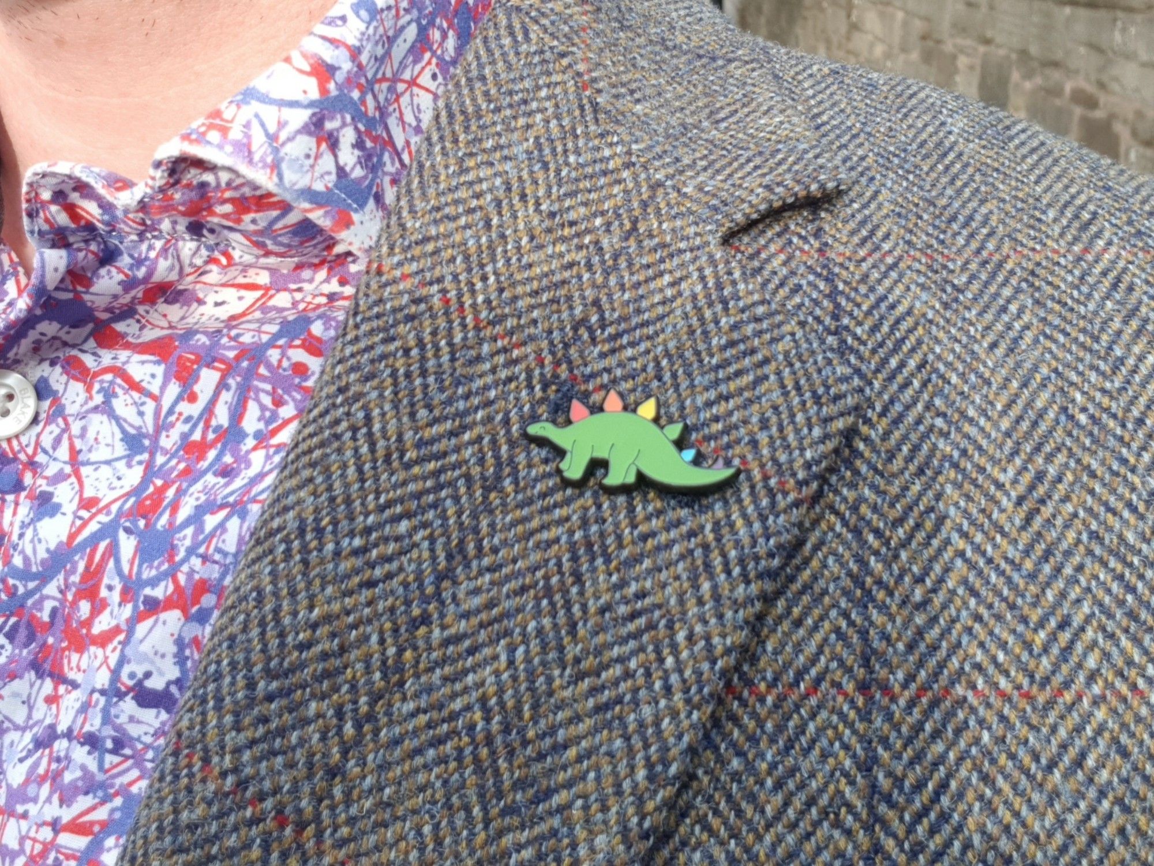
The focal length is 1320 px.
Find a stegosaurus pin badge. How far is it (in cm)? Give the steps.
Position in the image: (629, 448)
Edges: (529, 425), (735, 473)
Apparent span = sqrt((735 - 529)^2 + (473 - 425)^2) = 212 px
True span: about 3.4 cm
Distance from the camera = focal length * true span / apparent span = 1320 * 3.4 / 212 = 21.2 cm
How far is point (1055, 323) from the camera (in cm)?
23.1
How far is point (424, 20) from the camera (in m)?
0.273
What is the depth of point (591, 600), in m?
0.207
